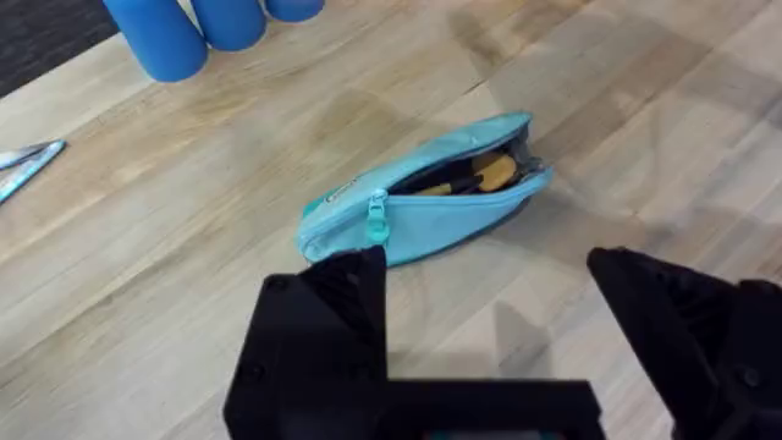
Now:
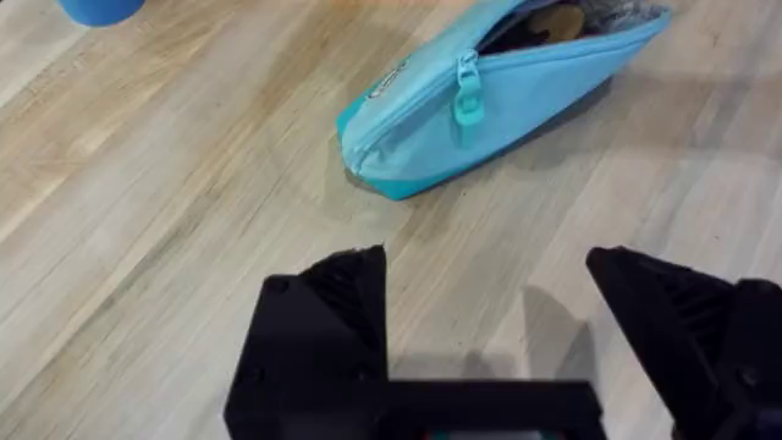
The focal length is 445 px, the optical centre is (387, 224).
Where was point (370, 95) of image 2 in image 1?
[327, 199]
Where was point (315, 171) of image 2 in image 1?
[282, 239]
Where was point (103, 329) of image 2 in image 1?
[98, 317]
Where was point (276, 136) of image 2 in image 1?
[263, 203]
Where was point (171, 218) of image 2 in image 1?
[169, 247]
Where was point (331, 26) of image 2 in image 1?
[332, 124]
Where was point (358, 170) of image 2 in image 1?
[303, 253]
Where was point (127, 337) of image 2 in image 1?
[113, 328]
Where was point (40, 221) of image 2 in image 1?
[79, 224]
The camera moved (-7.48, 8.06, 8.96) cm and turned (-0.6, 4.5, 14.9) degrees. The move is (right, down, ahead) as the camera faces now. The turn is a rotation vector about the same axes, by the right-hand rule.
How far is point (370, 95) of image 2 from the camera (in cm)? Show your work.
Same point in image 1: (327, 199)
Lens distortion: small
Corrected for the turn = (327, 199) rotated by (0.6, -4.5, -14.9) degrees = (286, 215)
Parallax in y = 215 - 95 = 120 px
Pixels from centre = 215 - 224 = -9 px
Depth = (focal length * move down - pixels from centre * move ahead) / parallax = (445 * 8.06 - (-9) * 8.96) / 120 = (3586.7 - (-80.64)) / 120 = 3667.34 / 120 = 30.6 cm
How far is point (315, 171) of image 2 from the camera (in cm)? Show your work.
Same point in image 1: (282, 239)
Lens distortion: small
Corrected for the turn = (282, 239) rotated by (0.6, -4.5, -14.9) degrees = (252, 266)
Parallax in y = 266 - 171 = 95 px
Pixels from centre = 266 - 224 = 42 px
Depth = (focal length * move down - pixels from centre * move ahead) / parallax = (445 * 8.06 - 42 * 8.96) / 95 = (3586.7 - 376.32) / 95 = 3210.38 / 95 = 33.8 cm
